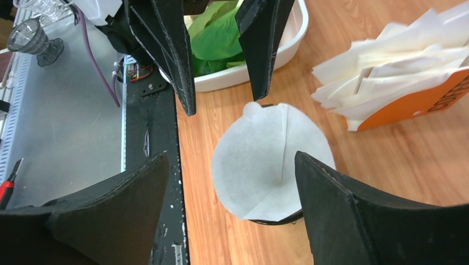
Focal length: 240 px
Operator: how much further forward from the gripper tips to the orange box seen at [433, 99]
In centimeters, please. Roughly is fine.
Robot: about 15 cm
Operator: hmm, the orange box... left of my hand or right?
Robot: right
